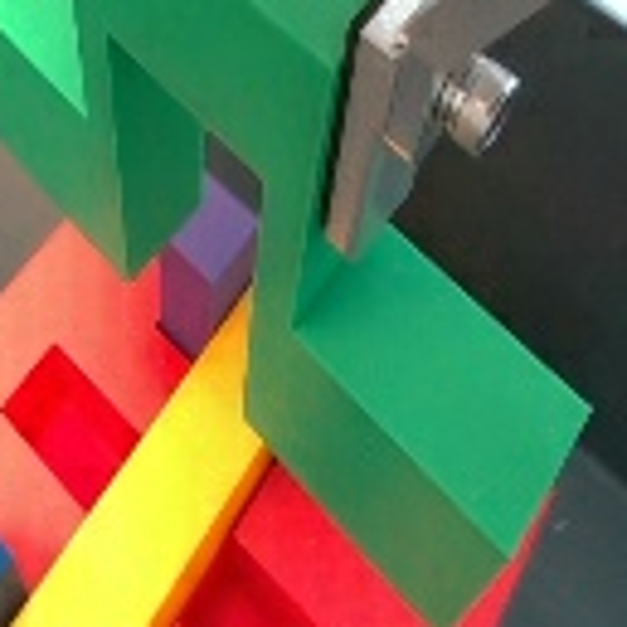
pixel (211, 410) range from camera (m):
0.298
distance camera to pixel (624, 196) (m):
0.336
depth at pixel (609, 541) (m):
0.396
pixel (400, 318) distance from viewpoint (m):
0.164
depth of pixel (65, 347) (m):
0.330
